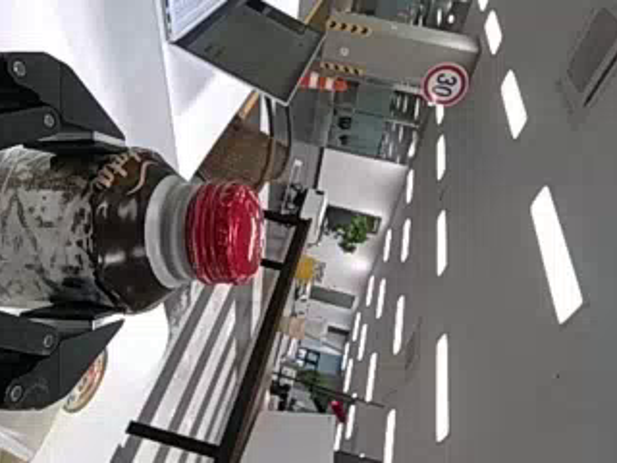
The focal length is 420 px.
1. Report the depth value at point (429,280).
approx. 677.6 cm
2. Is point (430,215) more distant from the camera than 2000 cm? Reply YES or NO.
NO
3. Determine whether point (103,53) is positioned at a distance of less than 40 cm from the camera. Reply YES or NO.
YES
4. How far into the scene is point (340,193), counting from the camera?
approx. 1119.1 cm
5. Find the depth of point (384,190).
approx. 1109.6 cm
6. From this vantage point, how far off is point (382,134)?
approx. 1072.4 cm
